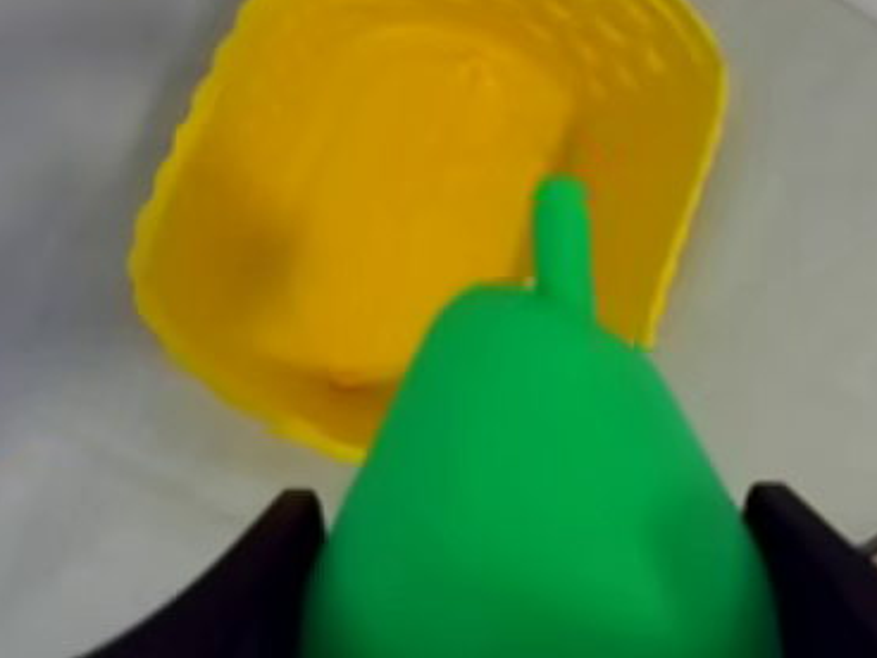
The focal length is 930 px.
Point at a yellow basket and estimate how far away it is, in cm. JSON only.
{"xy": [465, 56], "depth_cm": 43.0}
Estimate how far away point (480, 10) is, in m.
0.41
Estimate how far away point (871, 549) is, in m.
0.47
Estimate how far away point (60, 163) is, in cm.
40.8
